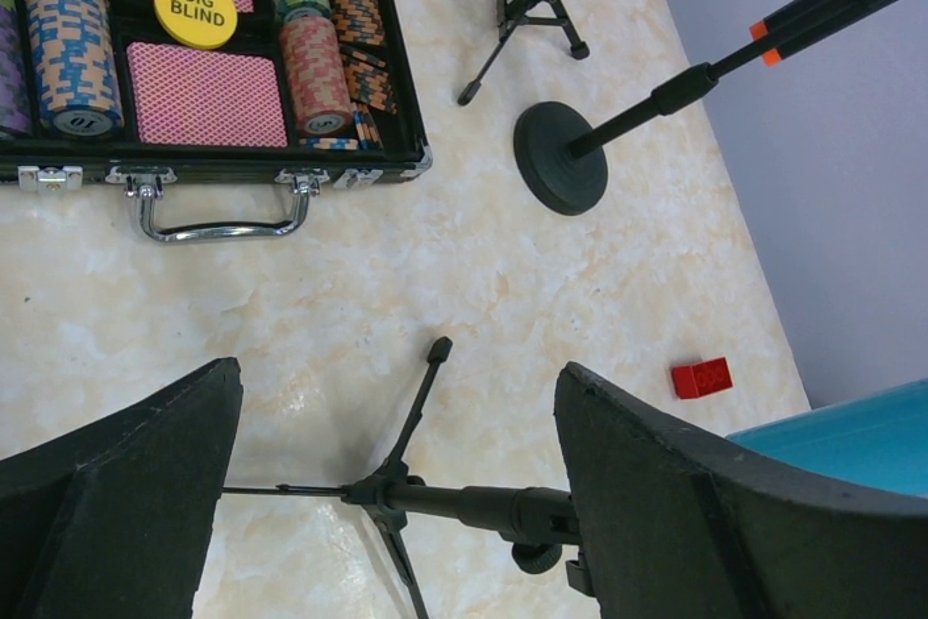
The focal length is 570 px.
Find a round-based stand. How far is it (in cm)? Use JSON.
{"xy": [566, 181], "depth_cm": 51.4}
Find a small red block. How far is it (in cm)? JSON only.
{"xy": [702, 378], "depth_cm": 54.6}
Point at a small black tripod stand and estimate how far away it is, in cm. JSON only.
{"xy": [512, 19], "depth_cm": 51.1}
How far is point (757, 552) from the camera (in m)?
0.064
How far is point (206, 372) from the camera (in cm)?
13.2
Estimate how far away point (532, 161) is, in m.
0.501
